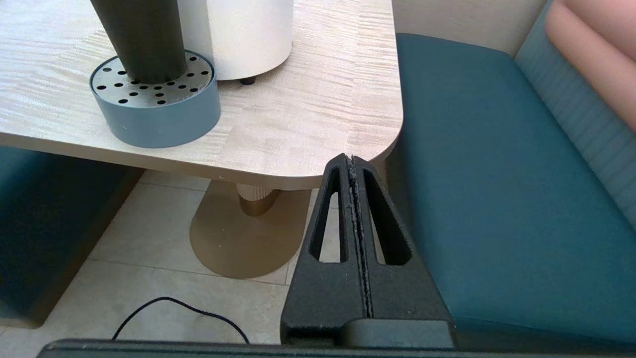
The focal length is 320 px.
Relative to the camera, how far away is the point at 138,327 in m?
0.883

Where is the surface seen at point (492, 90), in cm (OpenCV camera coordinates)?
(58.9, -30.4, 108.3)

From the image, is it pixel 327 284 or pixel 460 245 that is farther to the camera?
pixel 460 245

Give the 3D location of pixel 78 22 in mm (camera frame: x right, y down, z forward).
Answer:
(-378, -247, 495)

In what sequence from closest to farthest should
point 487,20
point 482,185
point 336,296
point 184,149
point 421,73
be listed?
point 336,296 < point 184,149 < point 482,185 < point 421,73 < point 487,20

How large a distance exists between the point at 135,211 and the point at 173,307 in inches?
15.37

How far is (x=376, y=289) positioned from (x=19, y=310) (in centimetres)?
105.5

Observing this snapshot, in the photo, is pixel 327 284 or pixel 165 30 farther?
pixel 165 30

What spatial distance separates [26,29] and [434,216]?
783mm

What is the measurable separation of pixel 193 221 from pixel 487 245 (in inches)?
35.70

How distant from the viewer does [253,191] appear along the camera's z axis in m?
1.067

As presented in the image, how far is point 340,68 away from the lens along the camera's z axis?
47.5 cm

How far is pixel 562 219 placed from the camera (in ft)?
2.389

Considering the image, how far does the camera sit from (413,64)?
116.0 centimetres

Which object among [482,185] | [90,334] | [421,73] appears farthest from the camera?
[421,73]

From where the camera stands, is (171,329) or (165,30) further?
(171,329)

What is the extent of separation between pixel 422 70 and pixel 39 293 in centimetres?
131.6

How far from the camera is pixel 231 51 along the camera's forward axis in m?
0.375

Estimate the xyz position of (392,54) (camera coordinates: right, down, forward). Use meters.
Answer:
(0.121, -0.208, 0.528)

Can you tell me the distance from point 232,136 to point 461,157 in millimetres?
679

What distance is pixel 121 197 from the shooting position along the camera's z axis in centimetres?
109.5

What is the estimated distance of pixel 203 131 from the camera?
0.343m

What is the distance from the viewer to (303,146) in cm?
34.8
